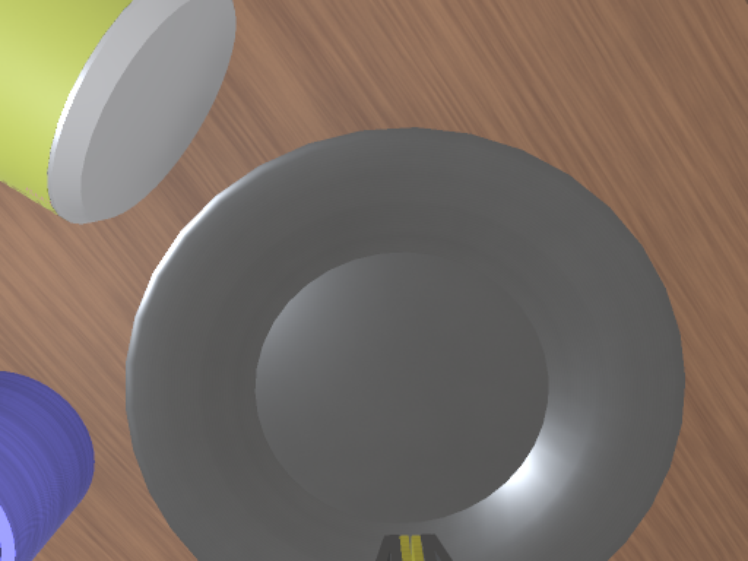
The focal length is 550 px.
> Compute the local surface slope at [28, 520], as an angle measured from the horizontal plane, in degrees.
90 degrees
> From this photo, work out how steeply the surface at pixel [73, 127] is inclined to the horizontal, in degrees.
46 degrees
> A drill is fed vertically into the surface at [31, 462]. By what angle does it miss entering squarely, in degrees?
90 degrees
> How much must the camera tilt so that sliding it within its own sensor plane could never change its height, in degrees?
14 degrees
